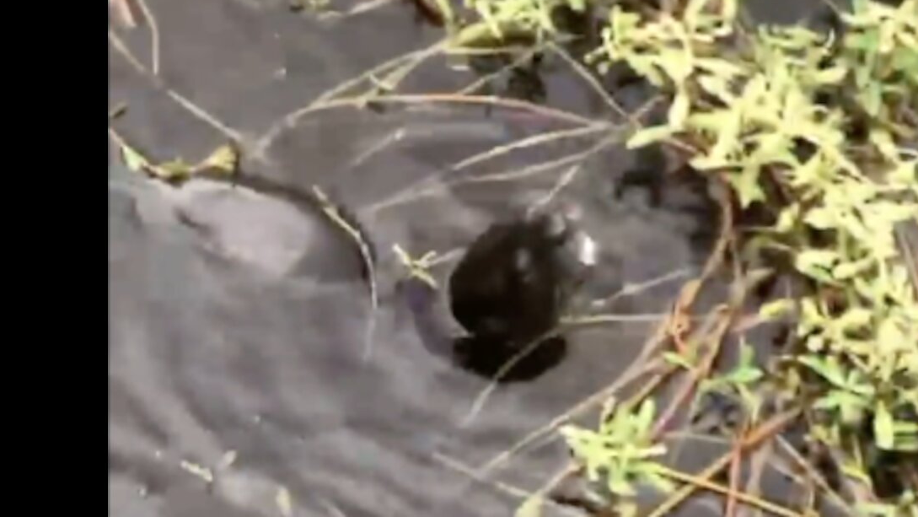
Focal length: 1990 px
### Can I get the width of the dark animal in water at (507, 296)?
0.13 m.

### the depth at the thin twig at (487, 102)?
1.77 m.

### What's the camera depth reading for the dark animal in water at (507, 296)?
1.76 m.

